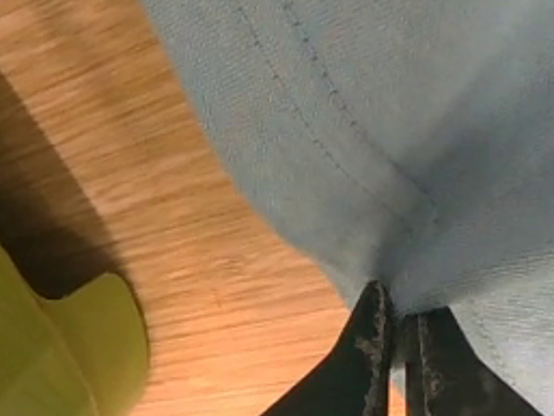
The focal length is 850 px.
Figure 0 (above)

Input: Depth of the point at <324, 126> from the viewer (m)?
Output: That's 0.14 m.
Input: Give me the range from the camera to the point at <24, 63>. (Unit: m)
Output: 0.17 m, roughly.
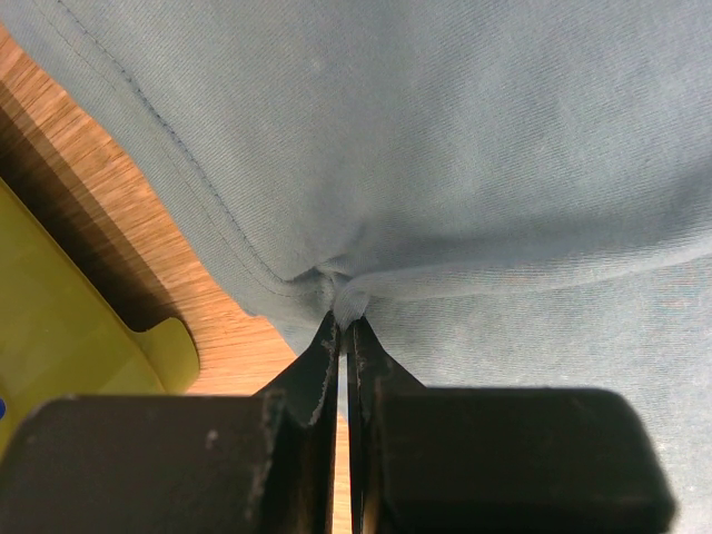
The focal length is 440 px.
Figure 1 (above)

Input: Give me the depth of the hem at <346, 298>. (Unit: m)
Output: Roughly 0.14 m from the viewpoint.
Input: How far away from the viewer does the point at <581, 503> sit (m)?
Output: I'd estimate 0.03 m.
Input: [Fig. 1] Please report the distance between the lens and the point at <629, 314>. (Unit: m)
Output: Depth: 0.11 m.
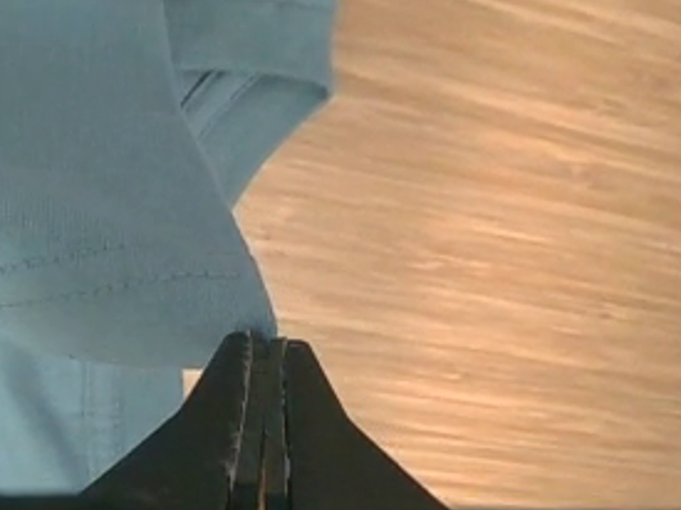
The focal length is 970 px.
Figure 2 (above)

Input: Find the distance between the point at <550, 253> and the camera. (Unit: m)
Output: The depth is 0.31 m.
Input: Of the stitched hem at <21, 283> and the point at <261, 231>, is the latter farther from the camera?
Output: yes
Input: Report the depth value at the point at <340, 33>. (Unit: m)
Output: Around 0.27 m.
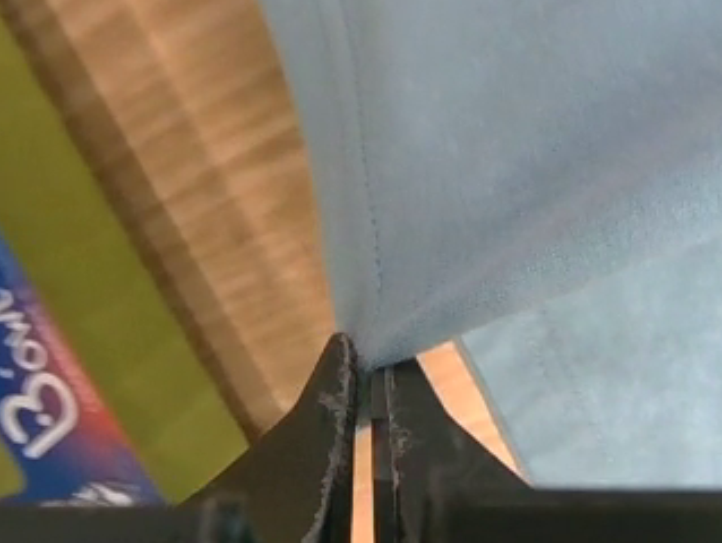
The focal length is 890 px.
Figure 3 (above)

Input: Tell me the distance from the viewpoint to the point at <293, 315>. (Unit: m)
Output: The point at <293, 315> sits about 0.26 m away.
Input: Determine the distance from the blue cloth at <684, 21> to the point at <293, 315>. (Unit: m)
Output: The distance is about 0.14 m.
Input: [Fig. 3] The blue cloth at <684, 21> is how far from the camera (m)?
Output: It's roughly 0.18 m from the lens.
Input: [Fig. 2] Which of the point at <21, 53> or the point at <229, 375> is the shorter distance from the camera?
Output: Pretty sure it's the point at <229, 375>.
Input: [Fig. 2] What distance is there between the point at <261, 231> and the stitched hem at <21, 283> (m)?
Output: I get 0.08 m.
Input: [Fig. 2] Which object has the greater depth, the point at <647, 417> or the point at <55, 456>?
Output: It would be the point at <647, 417>.
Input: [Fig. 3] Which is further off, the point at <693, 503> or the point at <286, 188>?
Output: the point at <286, 188>
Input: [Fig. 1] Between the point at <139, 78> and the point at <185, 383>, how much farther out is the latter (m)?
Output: Approximately 0.07 m.
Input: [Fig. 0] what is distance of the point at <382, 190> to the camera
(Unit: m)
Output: Its depth is about 0.14 m.
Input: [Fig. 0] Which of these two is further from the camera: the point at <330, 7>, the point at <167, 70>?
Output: Probably the point at <167, 70>.
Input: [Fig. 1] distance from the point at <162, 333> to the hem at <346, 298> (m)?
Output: 0.09 m
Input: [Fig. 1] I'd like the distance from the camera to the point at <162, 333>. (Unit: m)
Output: Approximately 0.18 m.
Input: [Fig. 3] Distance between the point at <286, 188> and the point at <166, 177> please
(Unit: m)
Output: Around 0.04 m, point to point.
